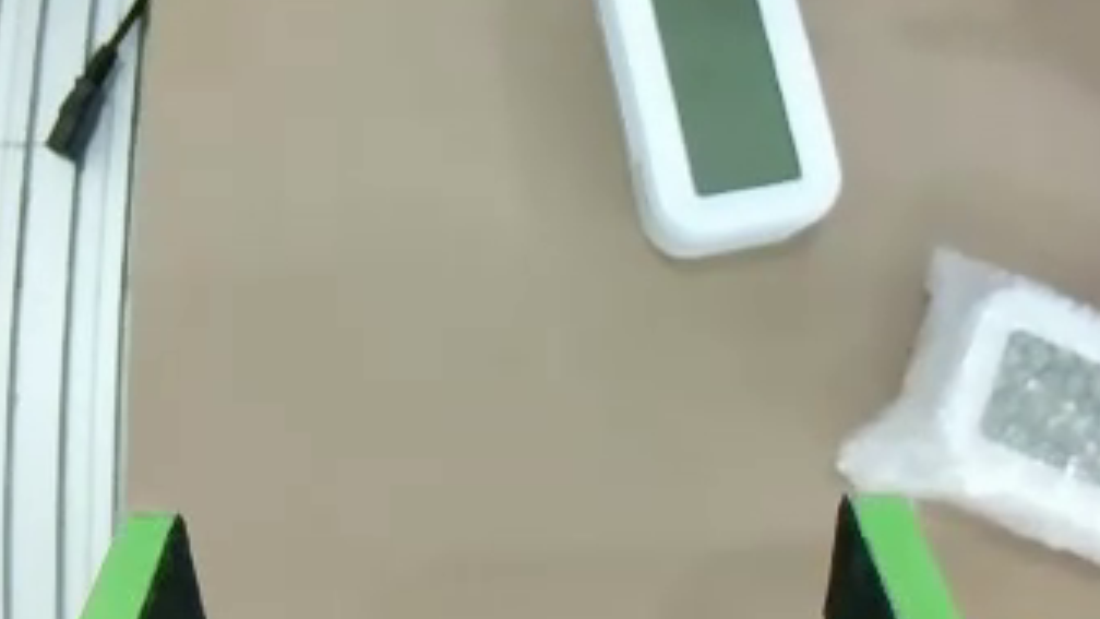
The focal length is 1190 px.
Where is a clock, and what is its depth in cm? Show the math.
Location: (712, 63)
Endpoints: (615, 85), (810, 44)
Span in the image = sqrt((810 - 615)^2 + (85 - 44)^2) = 199 px
Physical span: about 7.4 cm
Depth = focal length * physical span / span in the image = 1190 * 7.4 / 199 = 44.3 cm
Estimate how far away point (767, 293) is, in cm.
45.2
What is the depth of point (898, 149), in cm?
46.4
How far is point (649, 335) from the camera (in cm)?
44.9
